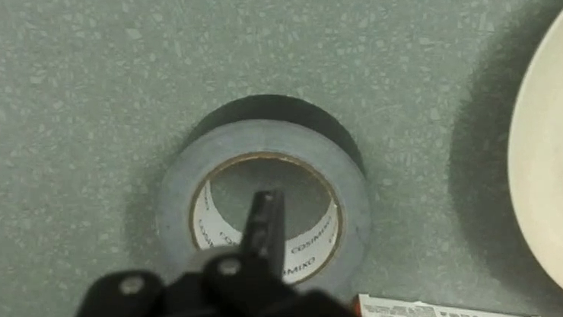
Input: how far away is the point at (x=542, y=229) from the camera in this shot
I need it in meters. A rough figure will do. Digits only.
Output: 0.33
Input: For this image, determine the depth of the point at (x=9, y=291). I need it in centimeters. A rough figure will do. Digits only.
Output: 39
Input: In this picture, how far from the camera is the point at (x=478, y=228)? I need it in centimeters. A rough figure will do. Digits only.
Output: 36
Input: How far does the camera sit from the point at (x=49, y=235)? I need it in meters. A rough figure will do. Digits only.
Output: 0.37
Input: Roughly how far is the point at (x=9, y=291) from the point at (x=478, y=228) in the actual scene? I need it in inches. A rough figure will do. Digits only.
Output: 12
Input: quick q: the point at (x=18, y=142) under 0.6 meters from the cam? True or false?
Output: true
